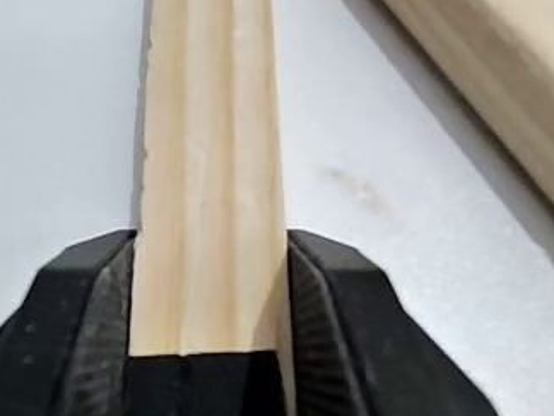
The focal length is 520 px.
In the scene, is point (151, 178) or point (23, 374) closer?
point (23, 374)

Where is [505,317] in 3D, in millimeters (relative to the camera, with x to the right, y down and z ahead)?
(46, 22, 110)

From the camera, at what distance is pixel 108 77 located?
0.129m

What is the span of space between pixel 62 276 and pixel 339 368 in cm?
4.0

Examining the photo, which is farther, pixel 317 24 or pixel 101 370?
pixel 317 24

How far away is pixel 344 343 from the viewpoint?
0.065 meters

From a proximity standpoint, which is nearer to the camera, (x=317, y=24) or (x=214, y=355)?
(x=214, y=355)

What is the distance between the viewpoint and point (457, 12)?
0.415ft

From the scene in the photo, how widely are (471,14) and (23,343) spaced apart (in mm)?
114

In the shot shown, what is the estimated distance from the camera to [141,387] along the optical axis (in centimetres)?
8.2

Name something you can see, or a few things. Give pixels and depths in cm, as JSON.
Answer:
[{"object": "crossbar", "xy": [207, 98], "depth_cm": 11.1}]

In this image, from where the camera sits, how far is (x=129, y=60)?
132 mm

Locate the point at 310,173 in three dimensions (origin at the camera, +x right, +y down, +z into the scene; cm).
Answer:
(0.8, -0.8, 12.4)

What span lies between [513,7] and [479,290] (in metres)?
0.060

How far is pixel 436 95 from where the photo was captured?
0.136 metres

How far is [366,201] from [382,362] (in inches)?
2.44

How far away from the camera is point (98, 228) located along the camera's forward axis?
0.112 m

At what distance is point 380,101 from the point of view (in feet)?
0.437
